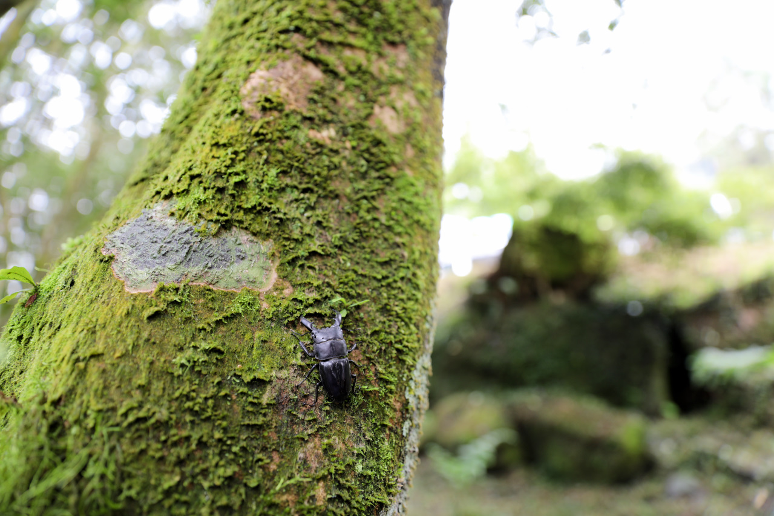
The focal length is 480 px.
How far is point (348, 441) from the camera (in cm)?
24.3
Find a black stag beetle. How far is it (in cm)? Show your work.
Pixel: (330, 359)
Edges: (305, 317), (342, 401)
Apparent size = √((342 - 305)² + (401 - 317)²) = 92 px
Real size ≈ 4.7 cm
Distance = focal length · real size / apparent size = 480 · 4.7 / 92 = 24.5 cm
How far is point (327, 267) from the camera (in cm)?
27.9
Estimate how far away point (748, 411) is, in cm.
127.8
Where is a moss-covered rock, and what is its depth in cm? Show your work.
Pixel: (557, 351)
Edges: (436, 344), (668, 358)
Apparent size = √((668 - 436)² + (358 - 344)²) = 232 px
Real size ≈ 81.3 cm
Distance = focal length · real size / apparent size = 480 · 81.3 / 232 = 168.2 cm
